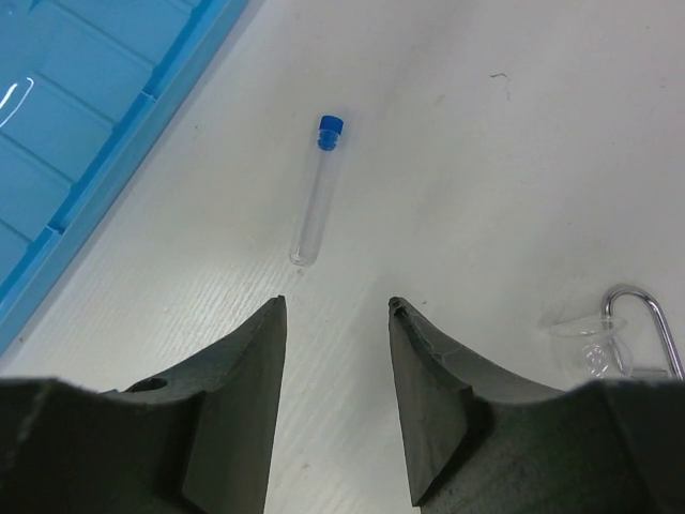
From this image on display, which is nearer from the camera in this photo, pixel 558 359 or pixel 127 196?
pixel 558 359

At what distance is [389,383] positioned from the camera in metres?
0.22

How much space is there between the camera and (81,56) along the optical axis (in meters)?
0.25

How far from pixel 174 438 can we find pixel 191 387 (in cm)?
2.2

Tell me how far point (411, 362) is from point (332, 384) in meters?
0.14

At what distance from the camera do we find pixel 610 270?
0.734 feet

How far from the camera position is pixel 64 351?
0.23 meters

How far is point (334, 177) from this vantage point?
0.778 ft

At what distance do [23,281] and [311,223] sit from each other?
0.552 ft

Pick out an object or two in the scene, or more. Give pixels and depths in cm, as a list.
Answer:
- table (482, 161): 23.3 cm
- lid (86, 139): 24.2 cm
- loose tube (313, 209): 23.6 cm

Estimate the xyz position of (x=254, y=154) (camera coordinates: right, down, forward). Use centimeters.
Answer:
(-5.1, -6.0, 24.1)

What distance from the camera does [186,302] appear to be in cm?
23.4

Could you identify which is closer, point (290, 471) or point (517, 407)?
point (517, 407)

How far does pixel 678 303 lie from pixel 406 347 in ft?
0.65

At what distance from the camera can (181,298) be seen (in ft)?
0.77

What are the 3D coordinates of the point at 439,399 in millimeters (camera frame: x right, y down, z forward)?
(17, 25, 73)

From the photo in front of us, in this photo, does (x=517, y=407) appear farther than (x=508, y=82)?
No

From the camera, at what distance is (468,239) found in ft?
0.75
